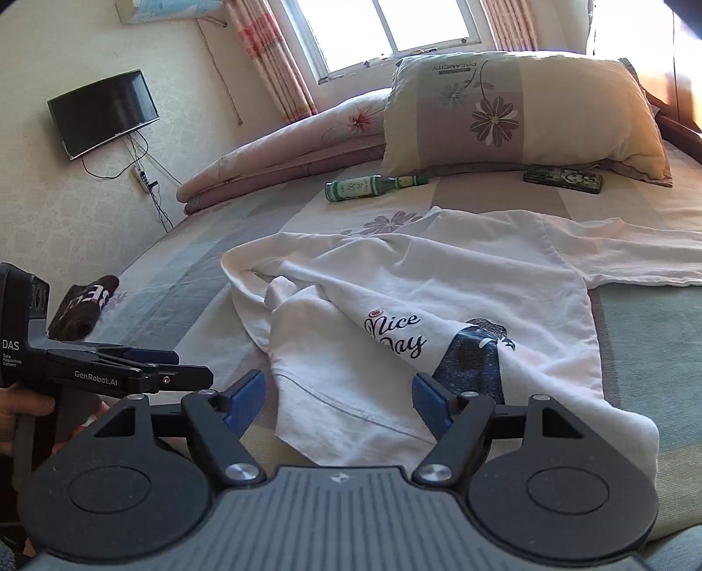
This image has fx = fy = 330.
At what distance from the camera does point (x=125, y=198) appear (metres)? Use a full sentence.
In this image, the depth of point (x=125, y=198) is roughly 1.66 m.
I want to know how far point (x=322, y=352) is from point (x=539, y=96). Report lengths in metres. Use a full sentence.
The distance of point (x=322, y=352) from point (x=539, y=96) is about 0.64 m.
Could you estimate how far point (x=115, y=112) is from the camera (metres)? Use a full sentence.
In camera coordinates, point (x=115, y=112) has a depth of 1.41 m.
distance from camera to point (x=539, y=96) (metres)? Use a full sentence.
The z-distance from the camera to point (x=539, y=96) is 0.47 m.
